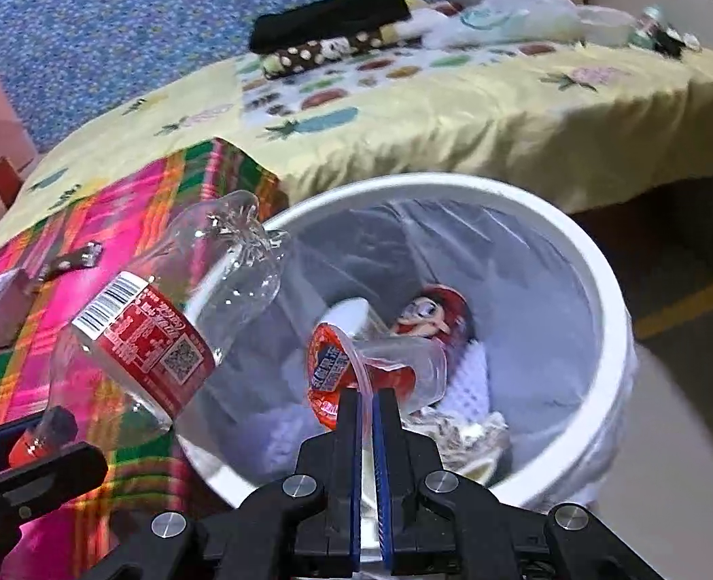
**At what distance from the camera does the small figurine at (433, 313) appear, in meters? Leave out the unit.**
0.294

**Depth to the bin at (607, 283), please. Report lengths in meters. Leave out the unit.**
0.183

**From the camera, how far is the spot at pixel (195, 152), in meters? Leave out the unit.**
0.447

